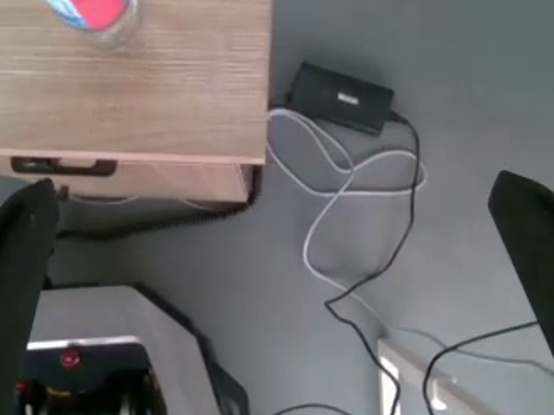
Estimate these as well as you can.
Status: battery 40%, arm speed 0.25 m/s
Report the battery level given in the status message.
40%
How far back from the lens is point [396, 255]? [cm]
Point [396, 255] sits about 120.9 cm away.
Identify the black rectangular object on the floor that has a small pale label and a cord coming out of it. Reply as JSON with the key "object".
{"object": "power adapter"}
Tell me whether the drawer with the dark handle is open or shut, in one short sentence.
The drawer looks shut.
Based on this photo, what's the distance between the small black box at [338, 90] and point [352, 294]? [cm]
Straight line: 43.3 cm.
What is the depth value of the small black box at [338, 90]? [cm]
117.6 cm.
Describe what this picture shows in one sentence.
A view from above of a grey floor with a light wood-topped piece of furniture, a black power adapter, tangled black and white cables, and part of a grey and black machine, with dark gripper fingers at the left and right edges.
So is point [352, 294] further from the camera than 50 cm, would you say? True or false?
True
